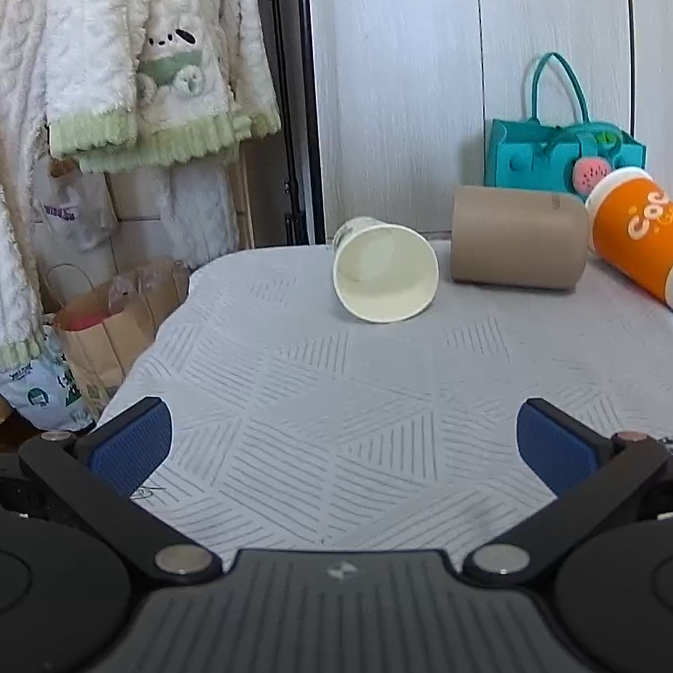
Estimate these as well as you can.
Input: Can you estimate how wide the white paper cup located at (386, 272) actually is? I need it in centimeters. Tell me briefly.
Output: Looks like 7.4 centimeters.
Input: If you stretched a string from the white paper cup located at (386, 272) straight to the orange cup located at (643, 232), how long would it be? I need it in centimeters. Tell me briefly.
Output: About 20.5 centimeters, straight-line.
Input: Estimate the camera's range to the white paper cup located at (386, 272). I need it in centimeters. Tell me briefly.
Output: Depth: 37.1 centimeters.
